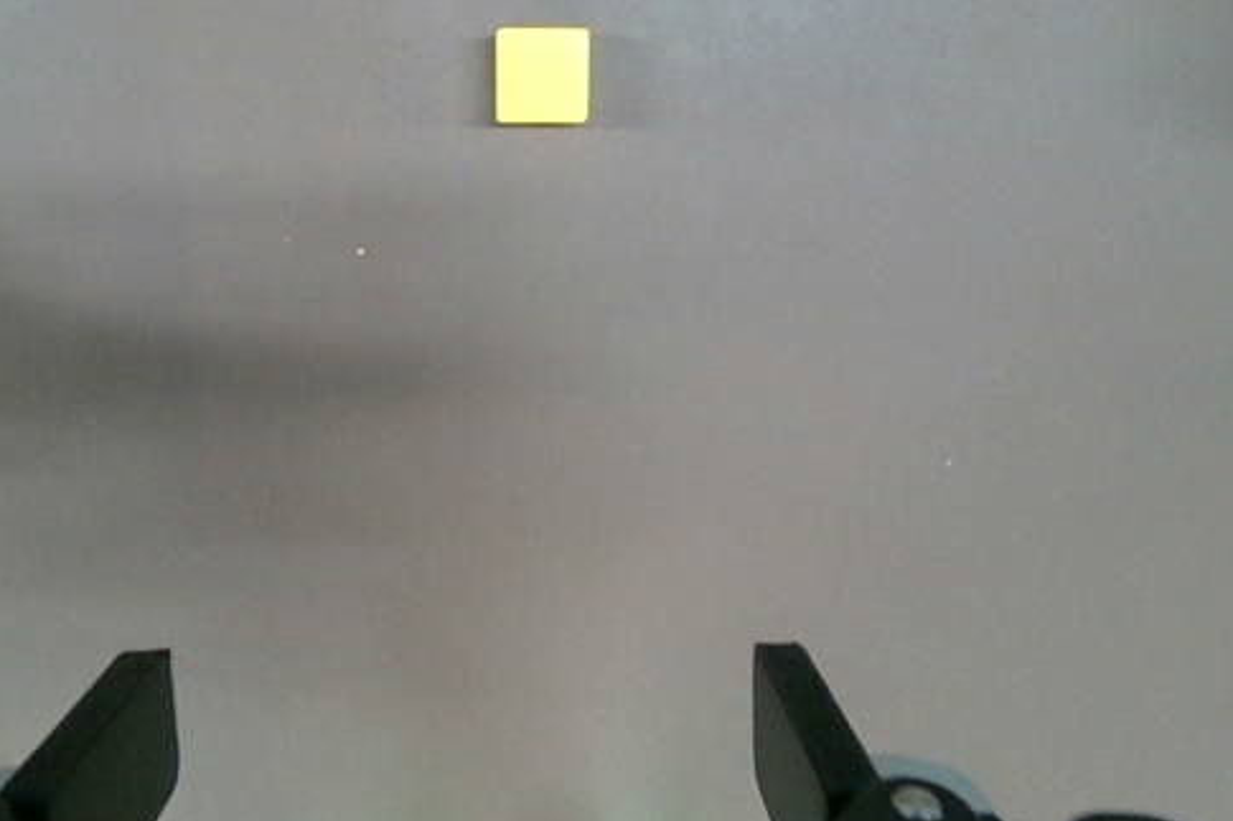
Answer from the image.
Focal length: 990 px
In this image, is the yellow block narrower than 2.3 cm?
no
